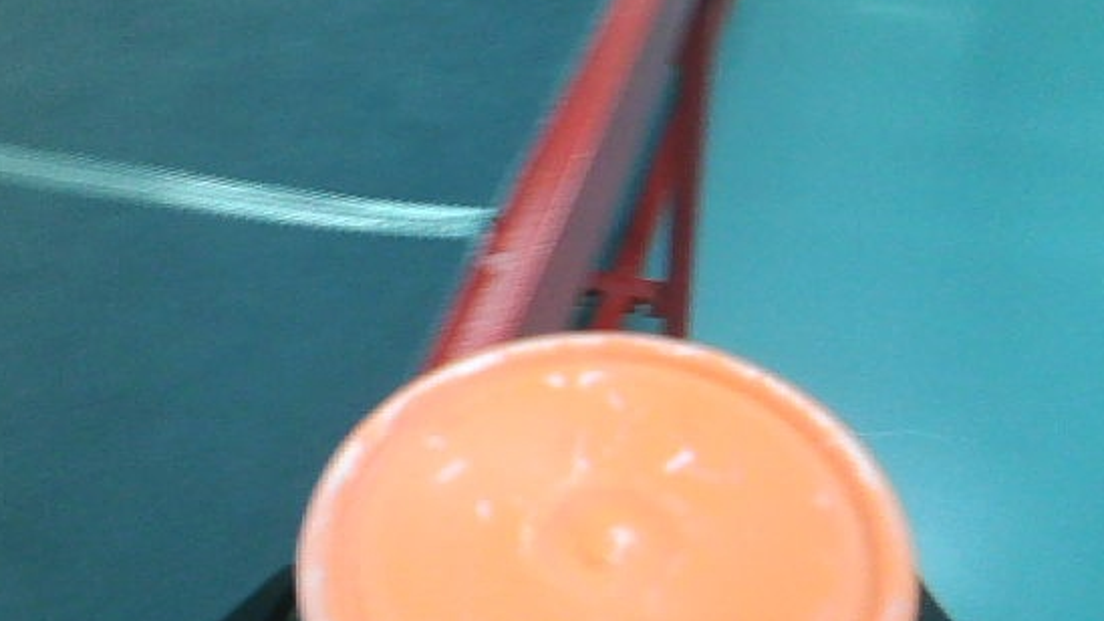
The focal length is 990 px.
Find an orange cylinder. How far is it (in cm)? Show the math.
Location: (603, 569)
Edge pixels: (299, 601), (917, 601)
Span in pixels = 917 - 299 = 618 px
Physical span ≈ 5.2 cm
Depth = focal length × physical span / span in pixels = 990 × 5.2 / 618 = 8.3 cm
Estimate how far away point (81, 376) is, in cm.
49.8
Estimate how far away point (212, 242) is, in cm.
57.4
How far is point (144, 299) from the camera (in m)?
0.540
